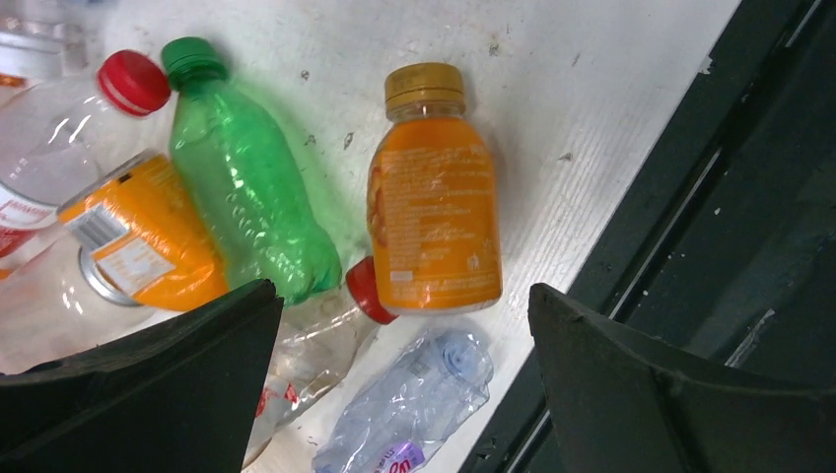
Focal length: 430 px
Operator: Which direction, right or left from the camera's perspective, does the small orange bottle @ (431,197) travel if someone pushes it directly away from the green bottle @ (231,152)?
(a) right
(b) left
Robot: (a) right
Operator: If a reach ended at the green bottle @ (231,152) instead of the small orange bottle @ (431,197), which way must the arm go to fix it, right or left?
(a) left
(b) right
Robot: (b) right
